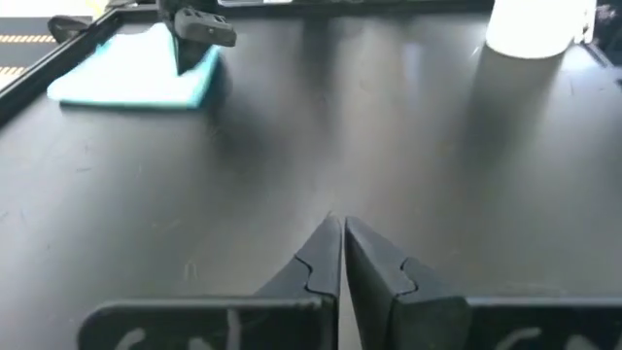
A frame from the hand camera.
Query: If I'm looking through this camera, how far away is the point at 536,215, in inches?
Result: 9.4 in
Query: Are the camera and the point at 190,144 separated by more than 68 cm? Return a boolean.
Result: false
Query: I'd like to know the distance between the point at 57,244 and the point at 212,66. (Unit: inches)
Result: 10.5 in
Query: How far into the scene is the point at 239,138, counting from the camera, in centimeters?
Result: 32.7 cm
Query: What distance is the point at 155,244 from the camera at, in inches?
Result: 9.9 in
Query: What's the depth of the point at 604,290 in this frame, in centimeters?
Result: 20.0 cm
